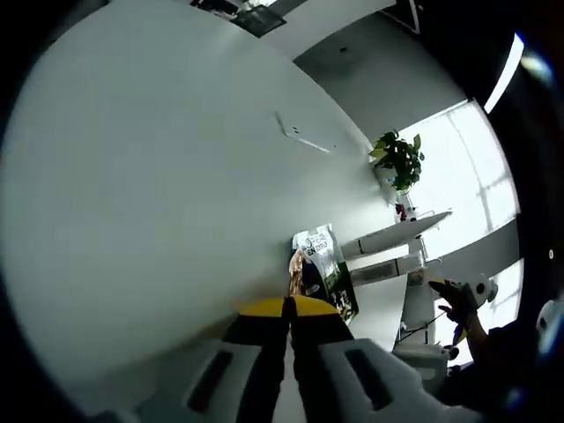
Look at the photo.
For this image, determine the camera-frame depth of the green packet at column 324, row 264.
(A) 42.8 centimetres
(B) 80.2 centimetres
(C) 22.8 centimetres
C
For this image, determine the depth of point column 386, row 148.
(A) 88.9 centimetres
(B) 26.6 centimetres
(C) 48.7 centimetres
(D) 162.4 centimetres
A
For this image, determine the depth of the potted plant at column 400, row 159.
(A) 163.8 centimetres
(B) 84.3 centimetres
B
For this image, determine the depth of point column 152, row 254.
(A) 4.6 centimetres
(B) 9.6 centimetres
B
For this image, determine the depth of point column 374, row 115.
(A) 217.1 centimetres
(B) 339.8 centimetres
A
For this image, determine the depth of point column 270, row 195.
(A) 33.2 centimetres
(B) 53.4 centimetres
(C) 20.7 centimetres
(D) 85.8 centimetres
C
